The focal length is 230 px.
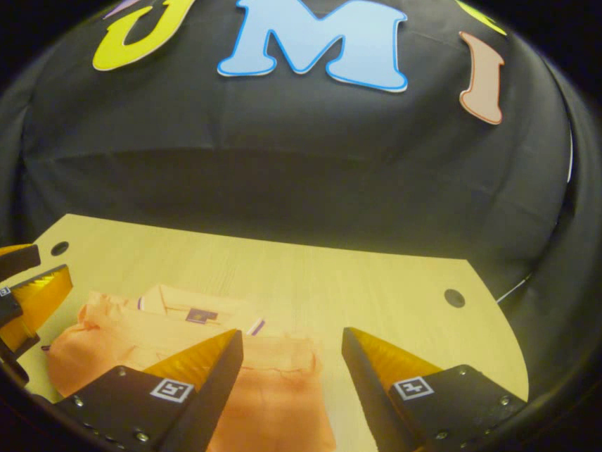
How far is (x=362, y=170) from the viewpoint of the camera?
0.387 m

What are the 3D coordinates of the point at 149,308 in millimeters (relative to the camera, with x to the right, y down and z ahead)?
(-202, 122, 231)

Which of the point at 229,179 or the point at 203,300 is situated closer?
the point at 203,300

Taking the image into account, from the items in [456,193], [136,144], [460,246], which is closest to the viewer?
[136,144]

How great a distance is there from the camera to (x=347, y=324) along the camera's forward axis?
283 mm

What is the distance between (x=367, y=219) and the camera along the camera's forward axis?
17.21 inches

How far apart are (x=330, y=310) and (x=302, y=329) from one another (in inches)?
2.23

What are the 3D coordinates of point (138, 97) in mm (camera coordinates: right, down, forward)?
(-319, -301, 285)

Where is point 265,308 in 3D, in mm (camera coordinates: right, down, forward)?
(-49, 129, 289)

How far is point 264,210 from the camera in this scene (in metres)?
0.414

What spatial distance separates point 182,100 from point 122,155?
189mm

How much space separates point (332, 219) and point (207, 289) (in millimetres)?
269

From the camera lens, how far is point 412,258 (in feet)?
1.498

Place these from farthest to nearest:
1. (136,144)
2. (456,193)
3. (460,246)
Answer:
(460,246) → (456,193) → (136,144)

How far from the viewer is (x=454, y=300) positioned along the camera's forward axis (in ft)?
1.127

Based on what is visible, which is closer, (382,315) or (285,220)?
(382,315)

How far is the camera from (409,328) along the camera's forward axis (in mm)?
283

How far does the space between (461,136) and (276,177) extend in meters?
0.402

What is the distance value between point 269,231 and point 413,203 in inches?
11.94

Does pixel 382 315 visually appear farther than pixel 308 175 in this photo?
No

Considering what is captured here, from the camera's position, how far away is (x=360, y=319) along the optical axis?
0.294 m

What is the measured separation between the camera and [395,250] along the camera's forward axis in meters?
0.481

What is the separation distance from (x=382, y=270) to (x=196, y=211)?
0.387 meters
